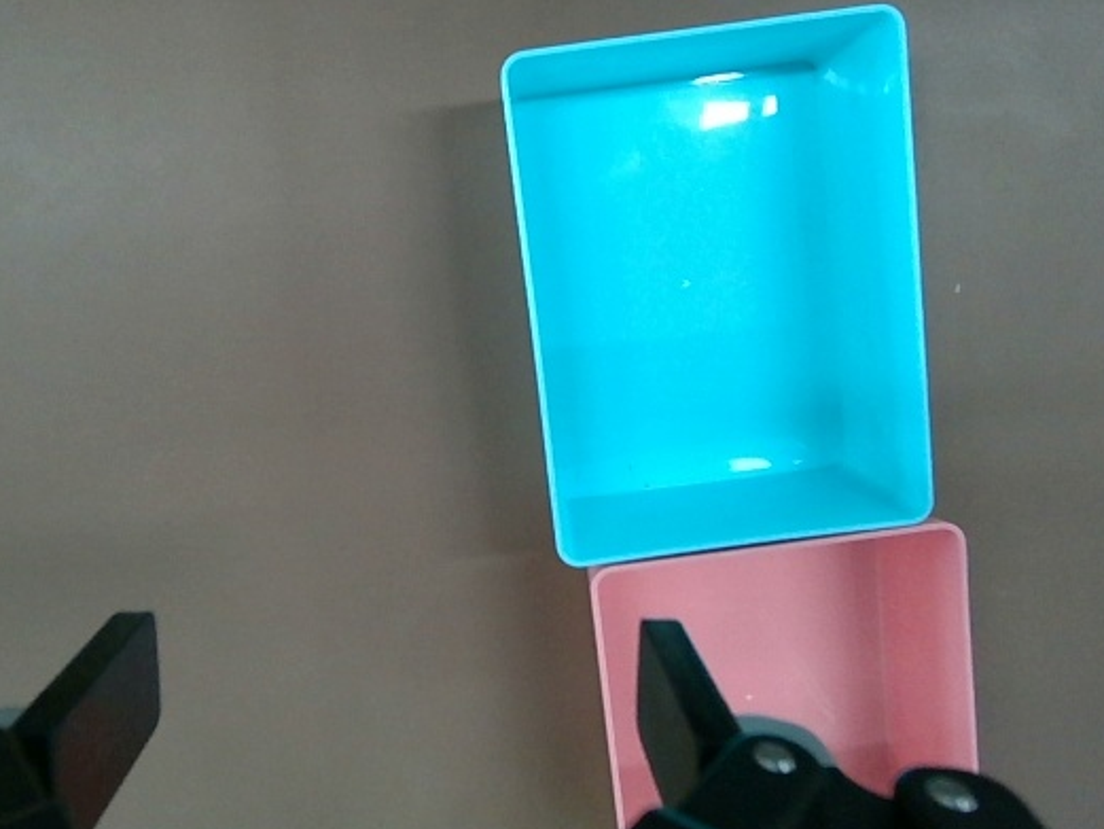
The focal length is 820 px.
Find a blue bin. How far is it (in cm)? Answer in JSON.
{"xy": [715, 177], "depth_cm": 58.1}
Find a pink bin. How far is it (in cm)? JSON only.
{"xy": [838, 637], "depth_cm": 61.8}
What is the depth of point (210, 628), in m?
0.626
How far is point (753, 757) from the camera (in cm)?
10.5
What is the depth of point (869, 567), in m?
0.611
